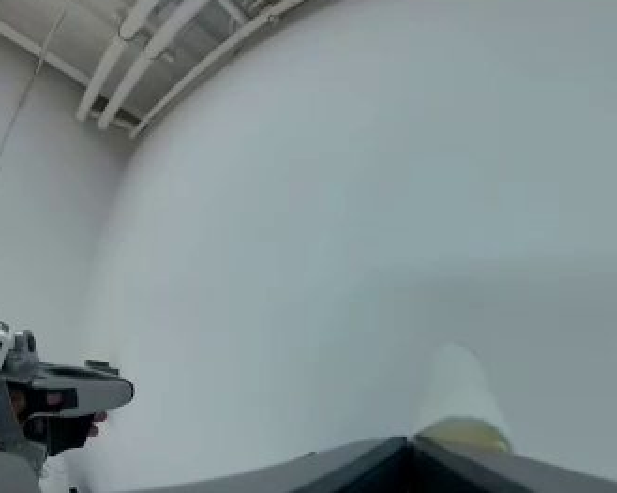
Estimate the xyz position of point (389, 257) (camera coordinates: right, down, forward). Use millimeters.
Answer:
(109, 14, 380)

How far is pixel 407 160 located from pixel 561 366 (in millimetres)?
363

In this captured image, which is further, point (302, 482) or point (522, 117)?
point (522, 117)

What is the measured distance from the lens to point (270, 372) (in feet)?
1.493

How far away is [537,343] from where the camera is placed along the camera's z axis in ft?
0.711

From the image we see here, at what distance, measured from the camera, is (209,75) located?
145.6 cm

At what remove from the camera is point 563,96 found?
0.288m

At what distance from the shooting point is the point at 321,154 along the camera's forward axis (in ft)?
1.848

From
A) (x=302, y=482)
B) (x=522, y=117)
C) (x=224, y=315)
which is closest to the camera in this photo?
(x=302, y=482)

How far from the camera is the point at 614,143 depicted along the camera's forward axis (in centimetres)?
22.0

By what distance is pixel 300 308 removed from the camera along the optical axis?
0.455 meters

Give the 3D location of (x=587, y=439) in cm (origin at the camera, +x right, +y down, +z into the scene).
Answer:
(26.4, 19.0, 14.3)

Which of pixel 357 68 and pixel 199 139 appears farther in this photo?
pixel 199 139

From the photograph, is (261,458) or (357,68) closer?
(261,458)

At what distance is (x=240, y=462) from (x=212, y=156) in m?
0.826

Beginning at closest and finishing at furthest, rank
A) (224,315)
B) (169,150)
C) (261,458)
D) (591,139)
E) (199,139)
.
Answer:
(591,139)
(261,458)
(224,315)
(199,139)
(169,150)

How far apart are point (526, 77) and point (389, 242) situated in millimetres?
356

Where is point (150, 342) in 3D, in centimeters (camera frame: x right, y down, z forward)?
(-47.6, 25.7, 81.3)

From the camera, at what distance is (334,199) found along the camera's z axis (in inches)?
19.34

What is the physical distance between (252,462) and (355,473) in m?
0.486

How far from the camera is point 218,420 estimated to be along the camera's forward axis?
513 mm

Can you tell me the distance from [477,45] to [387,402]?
63.9cm

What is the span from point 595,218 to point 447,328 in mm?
227
